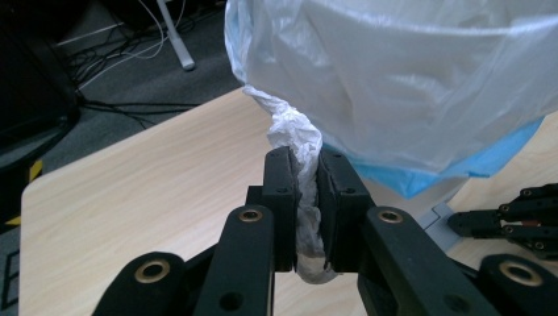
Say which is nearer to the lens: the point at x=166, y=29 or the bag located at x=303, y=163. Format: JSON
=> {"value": "bag located at x=303, y=163"}
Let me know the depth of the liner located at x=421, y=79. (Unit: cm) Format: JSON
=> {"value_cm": 12.3}
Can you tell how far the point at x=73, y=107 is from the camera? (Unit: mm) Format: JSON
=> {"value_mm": 1394}
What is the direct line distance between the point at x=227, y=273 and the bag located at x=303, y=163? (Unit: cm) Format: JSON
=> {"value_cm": 5.6}
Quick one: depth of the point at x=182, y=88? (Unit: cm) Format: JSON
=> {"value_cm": 153.0}
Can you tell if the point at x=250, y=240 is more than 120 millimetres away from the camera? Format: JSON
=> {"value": false}
